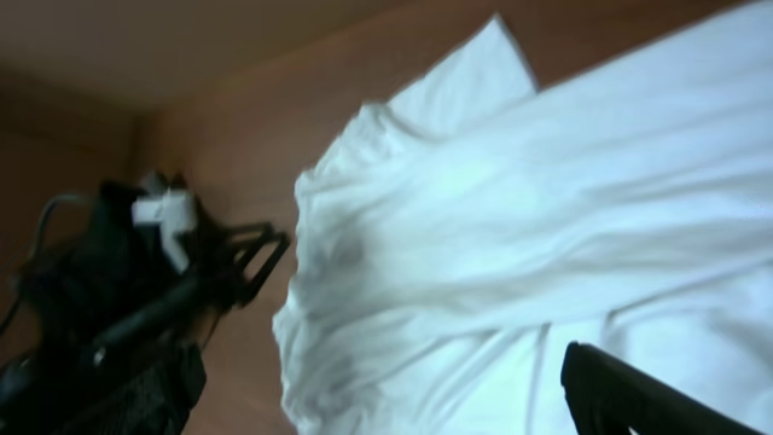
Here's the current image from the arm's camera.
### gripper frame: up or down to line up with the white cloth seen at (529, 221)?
down

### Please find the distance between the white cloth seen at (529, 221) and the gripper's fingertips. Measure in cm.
29 centimetres

